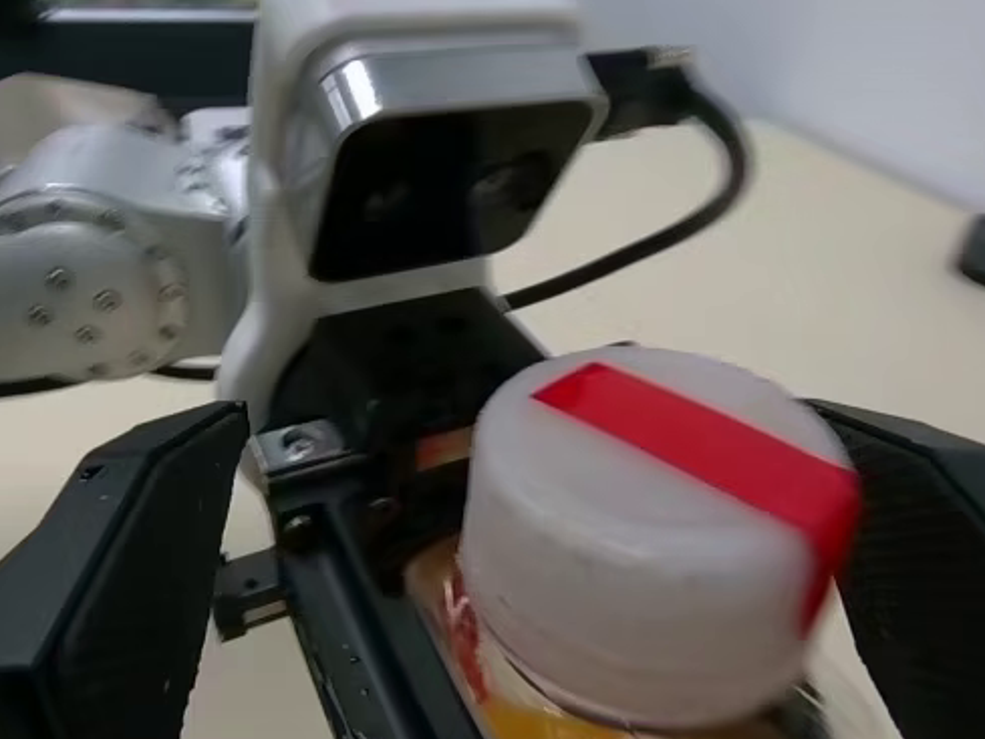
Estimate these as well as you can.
Q: How far should the bottle at pixel (623, 601) move left/right, up/down and forward/back, in the camera's frame, to reach where the red-and-white cap at pixel (663, 506) is?
A: 0.2 inches to the right, 0.3 inches up and 0.1 inches forward
Q: Is the red-and-white cap at pixel (663, 506) more than 3 inches in width?
A: No
